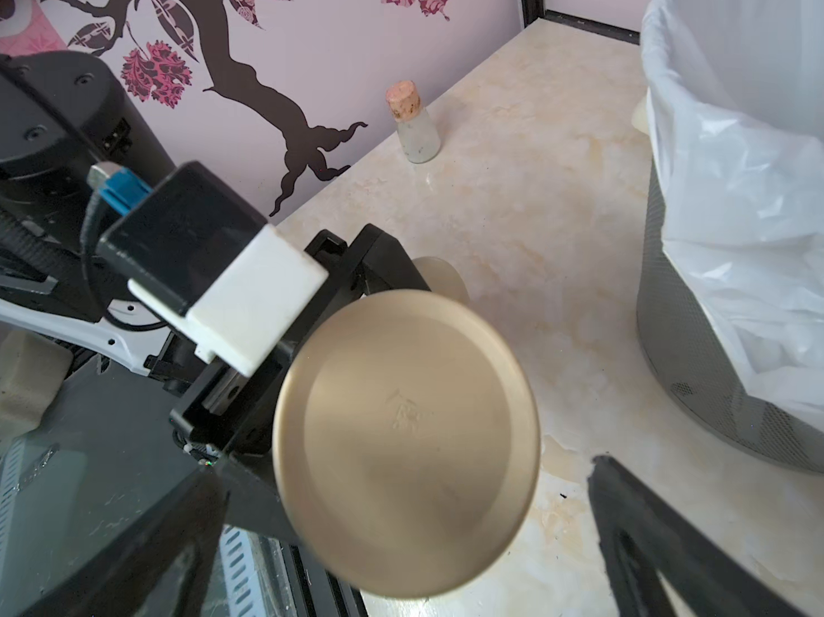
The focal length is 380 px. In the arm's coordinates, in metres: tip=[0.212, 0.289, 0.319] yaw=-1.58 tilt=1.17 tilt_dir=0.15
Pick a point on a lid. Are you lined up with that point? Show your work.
Lid: pixel (406, 439)
Where the gripper would land if it went straight down: (430, 497)
Gap right in the image ~ -0.005 m
Gap up in the image ~ 0.014 m
Image right, in the arm's axes = (cos(yaw), sin(yaw)) = (cos(-1.58), sin(-1.58)) = (-0.009, -1.000)
Image up, in the arm's axes = (-sin(yaw), cos(yaw)) = (1.000, -0.009)
Move = gap right * image right + gap up * image up = -0.005 * (-0.009, -1.000) + 0.014 * (1.000, -0.009) = (0.014, 0.005) m
Target = tip + move = (0.212, 0.289) + (0.014, 0.005) = (0.226, 0.294) m
Length of the move = sqrt(0.014**2 + 0.005**2) = 0.015 m
Lined up (within 0.02 m)? 0.015 < 0.02, so yes
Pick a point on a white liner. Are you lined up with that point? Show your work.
White liner: pixel (755, 237)
Where the gripper would land if it went straight down: (430, 497)
Gap right in the image ~ 0.115 m
Gap up in the image ~ 0.069 m
Image right, in the arm's axes = (cos(yaw), sin(yaw)) = (cos(-1.58), sin(-1.58)) = (-0.009, -1.000)
Image up, in the arm's axes = (-sin(yaw), cos(yaw)) = (1.000, -0.009)
Move = gap right * image right + gap up * image up = 0.115 * (-0.009, -1.000) + 0.069 * (1.000, -0.009) = (0.068, -0.116) m
Target = tip + move = (0.212, 0.289) + (0.068, -0.116) = (0.280, 0.173) m
Length of the move = sqrt(0.068**2 + (-0.116)**2) = 0.134 m
Lined up (within 0.02 m)? 0.134 >= 0.02, so no
